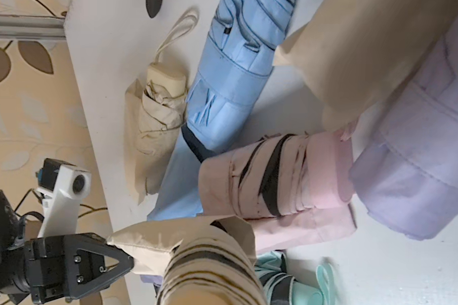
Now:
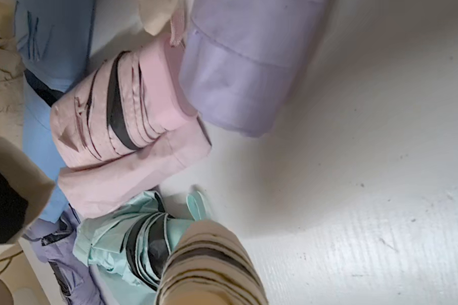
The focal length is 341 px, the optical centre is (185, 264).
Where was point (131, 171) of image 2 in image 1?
[270, 234]
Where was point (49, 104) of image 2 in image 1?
[200, 159]
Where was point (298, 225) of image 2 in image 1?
out of view
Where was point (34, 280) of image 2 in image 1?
[124, 293]
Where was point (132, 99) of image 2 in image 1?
[290, 176]
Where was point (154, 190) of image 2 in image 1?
[282, 252]
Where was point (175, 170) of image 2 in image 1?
[312, 242]
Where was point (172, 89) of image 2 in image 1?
[335, 178]
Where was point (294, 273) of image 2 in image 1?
out of view
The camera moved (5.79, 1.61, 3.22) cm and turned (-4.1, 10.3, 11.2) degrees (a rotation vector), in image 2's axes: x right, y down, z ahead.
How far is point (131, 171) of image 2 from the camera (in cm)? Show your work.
In image 1: (270, 234)
Lens distortion: small, but non-square pixels can throw off triangulation
Estimated depth ≈ 28.9 cm
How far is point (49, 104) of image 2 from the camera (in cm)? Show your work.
In image 1: (200, 159)
Lens distortion: small, but non-square pixels can throw off triangulation
Estimated depth ≈ 35.4 cm
